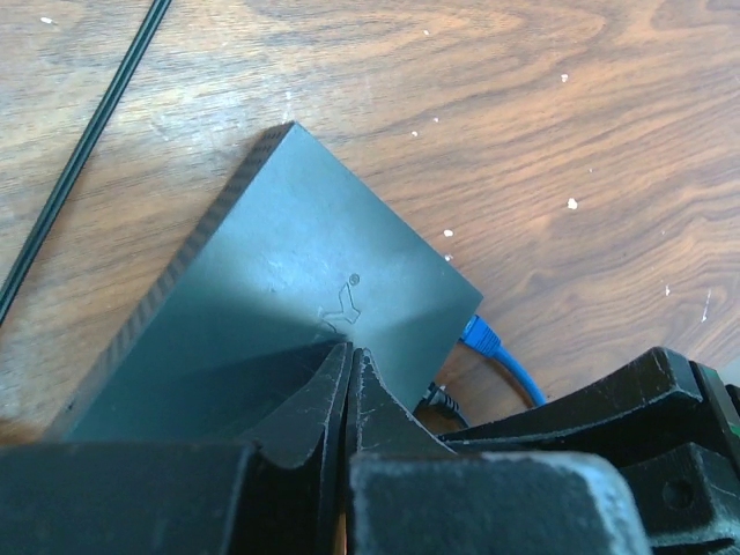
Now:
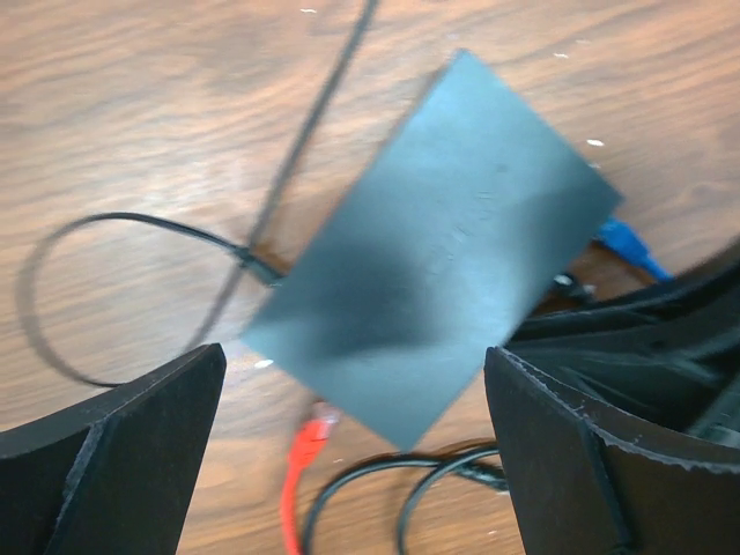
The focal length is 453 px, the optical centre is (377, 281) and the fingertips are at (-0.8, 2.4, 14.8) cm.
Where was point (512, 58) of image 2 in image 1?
[363, 131]
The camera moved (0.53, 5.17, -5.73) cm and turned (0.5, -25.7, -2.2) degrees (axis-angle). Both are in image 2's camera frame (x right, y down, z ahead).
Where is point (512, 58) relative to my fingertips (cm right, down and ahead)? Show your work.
Match in image 1: (363, 131)
Lens distortion: small
With the camera's turn undone = (363, 131) rotated by (-0.5, 25.7, 2.2) degrees = (584, 125)
Shift in x = 584 - 512 = 72 px
Pixels from centre = 584 - 377 = 207 px
Depth = (focal length * move right - pixels from centre * move ahead) / shift = (453 * 0.53 - 207 * (-5.73)) / 72 = (240.09 - (-1186.11)) / 72 = 1426.2 / 72 = 19.8 cm
Right of the camera = (x - centre x) * depth / focal length = (512 - 377) * 19.8 / 453 = 5.9 cm
Down from the camera = (y - centre y) * depth / focal length = (58 - 281) * 19.8 / 453 = -9.7 cm
From the fingertips = (right, down, depth) - fingertips = (5.9, -9.7, 19.8) - (-0.8, 2.4, 14.8) = (6.7, -12.1, 5.0) cm
Between the fingers? no
